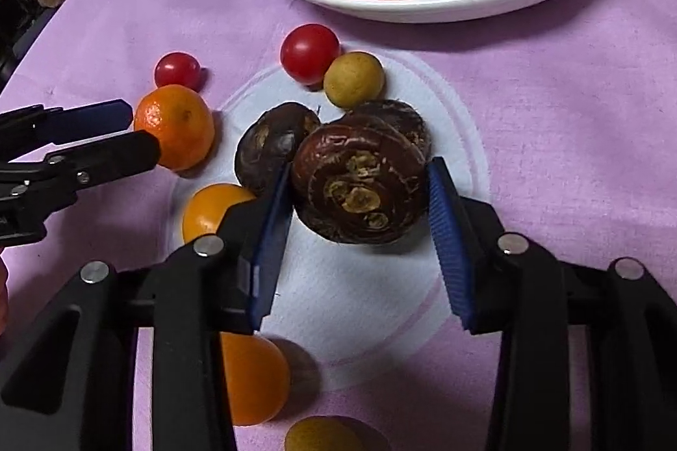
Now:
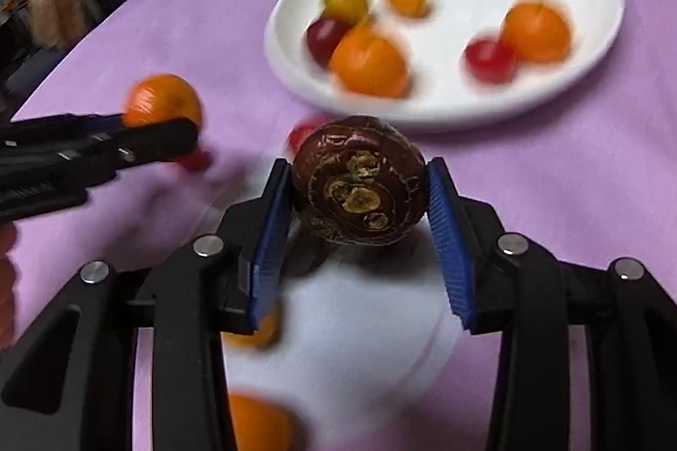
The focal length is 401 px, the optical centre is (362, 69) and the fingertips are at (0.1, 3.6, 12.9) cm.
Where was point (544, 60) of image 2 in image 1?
out of view
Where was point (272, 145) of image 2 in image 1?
[266, 63]
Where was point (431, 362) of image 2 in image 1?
[430, 317]
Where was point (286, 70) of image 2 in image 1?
out of view
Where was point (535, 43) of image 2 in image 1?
out of view
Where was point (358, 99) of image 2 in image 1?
[356, 3]
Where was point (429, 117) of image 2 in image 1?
[435, 12]
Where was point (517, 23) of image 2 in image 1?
out of view
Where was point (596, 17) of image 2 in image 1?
out of view
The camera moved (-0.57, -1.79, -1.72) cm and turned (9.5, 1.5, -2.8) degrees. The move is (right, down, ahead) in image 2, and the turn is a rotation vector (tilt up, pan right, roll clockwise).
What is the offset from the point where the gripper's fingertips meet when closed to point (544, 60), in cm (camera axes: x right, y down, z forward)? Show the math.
In image 1: out of view, so can't triangulate
Depth by eye ≈ 21.5 cm
Right of the camera ≈ 10.5 cm
Down from the camera ≈ -0.5 cm
From the fingertips = (right, down, depth) - fingertips = (10.5, -0.5, 21.5) - (0.1, 3.6, 12.9) = (10.4, -4.1, 8.6) cm
If I closed now, would that point be between the fingertips? no
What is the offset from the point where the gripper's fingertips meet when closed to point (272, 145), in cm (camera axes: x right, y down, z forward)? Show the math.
In image 1: (266, 63)
Lens distortion: too large to triangulate
Depth by eye ≈ 24.2 cm
Right of the camera ≈ -5.6 cm
Down from the camera ≈ 4.8 cm
From the fingertips = (right, down, depth) - fingertips = (-5.6, 4.8, 24.2) - (0.1, 3.6, 12.9) = (-5.7, 1.2, 11.3) cm
If I closed now, would that point be between the fingertips? no
